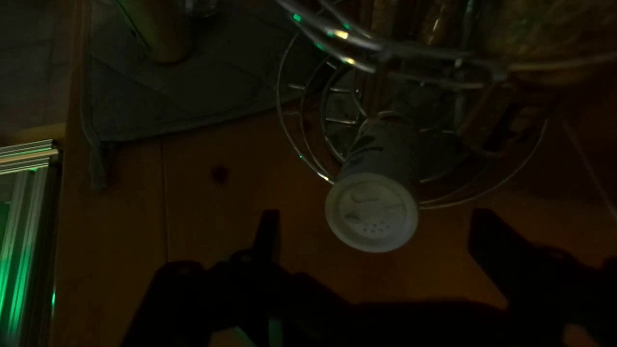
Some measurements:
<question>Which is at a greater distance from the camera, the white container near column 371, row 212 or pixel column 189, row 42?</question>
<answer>Pixel column 189, row 42.</answer>
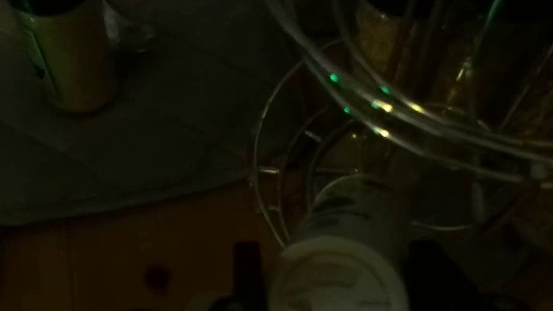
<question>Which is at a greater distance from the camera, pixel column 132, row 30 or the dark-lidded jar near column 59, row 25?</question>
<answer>Pixel column 132, row 30.</answer>
